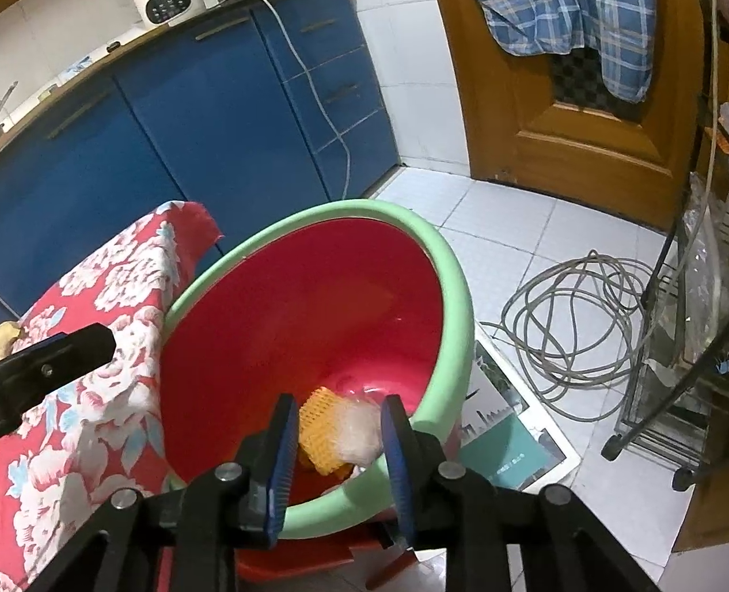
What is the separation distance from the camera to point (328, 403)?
0.409 m

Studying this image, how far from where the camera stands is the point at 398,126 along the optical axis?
1192mm

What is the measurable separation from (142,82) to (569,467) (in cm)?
95.5

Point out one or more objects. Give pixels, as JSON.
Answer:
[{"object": "clear plastic wad", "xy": [361, 428]}]

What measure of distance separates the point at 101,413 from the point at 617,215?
48.89 inches

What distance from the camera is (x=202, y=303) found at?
295mm

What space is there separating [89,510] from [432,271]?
10.49 inches

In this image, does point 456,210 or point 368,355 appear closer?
point 368,355

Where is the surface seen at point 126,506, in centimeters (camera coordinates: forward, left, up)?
(5.5, 5.2, -4.6)

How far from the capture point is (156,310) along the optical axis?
248 millimetres

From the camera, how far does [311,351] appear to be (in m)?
0.397

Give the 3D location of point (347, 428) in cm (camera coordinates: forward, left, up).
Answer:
(37.1, 1.8, -14.6)

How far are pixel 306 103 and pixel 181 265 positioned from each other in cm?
73.5

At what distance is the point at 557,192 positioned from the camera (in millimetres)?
972

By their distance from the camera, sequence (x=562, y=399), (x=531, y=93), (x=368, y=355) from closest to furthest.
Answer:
1. (x=368, y=355)
2. (x=562, y=399)
3. (x=531, y=93)

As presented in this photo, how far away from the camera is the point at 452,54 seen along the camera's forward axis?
82.3cm

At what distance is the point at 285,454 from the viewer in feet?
0.290

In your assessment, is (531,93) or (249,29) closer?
(249,29)
